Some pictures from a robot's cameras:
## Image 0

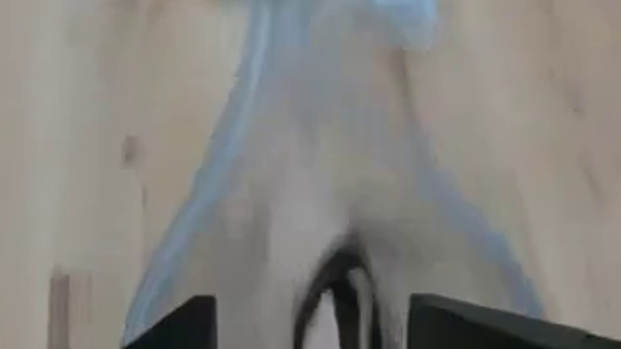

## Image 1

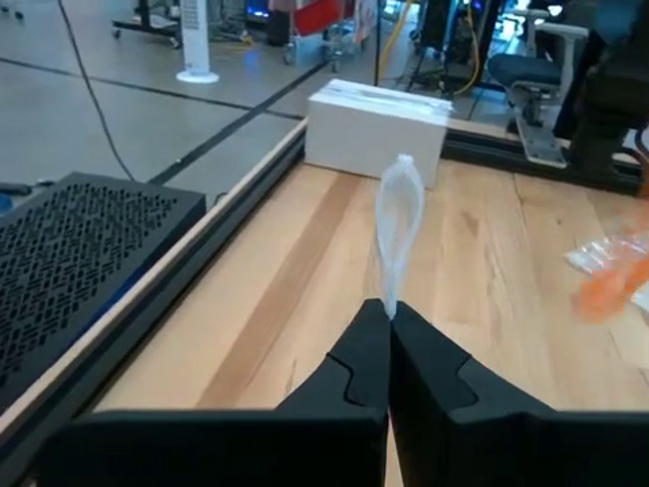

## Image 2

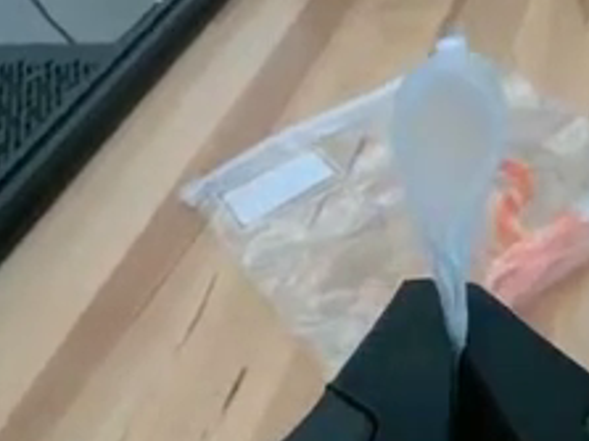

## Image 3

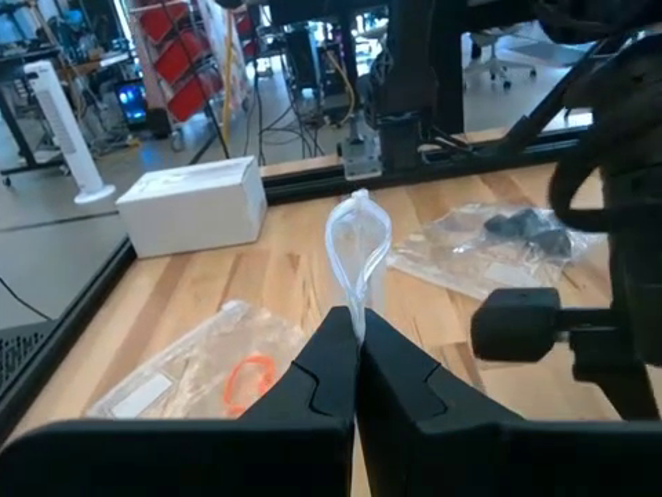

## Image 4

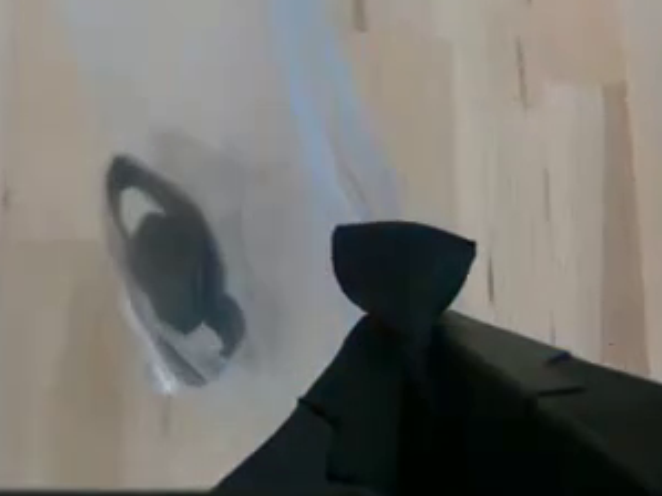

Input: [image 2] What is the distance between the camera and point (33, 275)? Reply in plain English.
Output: The camera depth at point (33, 275) is 14.3 inches.
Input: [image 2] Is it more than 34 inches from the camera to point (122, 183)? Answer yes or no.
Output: no
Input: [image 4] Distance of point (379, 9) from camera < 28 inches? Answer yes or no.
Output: yes
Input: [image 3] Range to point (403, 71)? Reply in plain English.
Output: Measured from the camera, point (403, 71) is 22.6 inches away.
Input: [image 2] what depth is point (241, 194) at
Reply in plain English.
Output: The distance from the camera to point (241, 194) is 14.8 inches.
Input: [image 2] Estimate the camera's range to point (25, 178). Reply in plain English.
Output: The depth of point (25, 178) is 15.3 inches.
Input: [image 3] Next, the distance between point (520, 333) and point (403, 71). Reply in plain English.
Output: The distance of point (520, 333) from point (403, 71) is about 17.4 inches.
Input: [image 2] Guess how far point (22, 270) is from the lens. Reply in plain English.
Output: The estimated depth of point (22, 270) from the camera is 14.4 inches.
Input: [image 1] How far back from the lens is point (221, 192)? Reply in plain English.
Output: Point (221, 192) appears at a camera distance of 75.8 inches.
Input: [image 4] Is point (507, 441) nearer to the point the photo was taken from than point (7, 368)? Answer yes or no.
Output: yes
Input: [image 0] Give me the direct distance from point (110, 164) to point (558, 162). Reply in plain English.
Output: The 3D distance between point (110, 164) and point (558, 162) comes to 8.3 inches.
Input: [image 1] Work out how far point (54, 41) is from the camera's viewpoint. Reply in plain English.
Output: The range from the camera to point (54, 41) is 145.8 inches.
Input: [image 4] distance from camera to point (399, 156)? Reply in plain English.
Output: The camera is separated from point (399, 156) by 11.4 inches.
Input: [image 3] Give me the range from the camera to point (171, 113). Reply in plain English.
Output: The distance between the camera and point (171, 113) comes out to 141.8 inches.
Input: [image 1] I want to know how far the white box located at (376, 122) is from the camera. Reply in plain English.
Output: The white box located at (376, 122) sits 19.1 inches from the camera.
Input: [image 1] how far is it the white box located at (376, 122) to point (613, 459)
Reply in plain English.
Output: The distance separating the white box located at (376, 122) and point (613, 459) is roughly 18.7 inches.
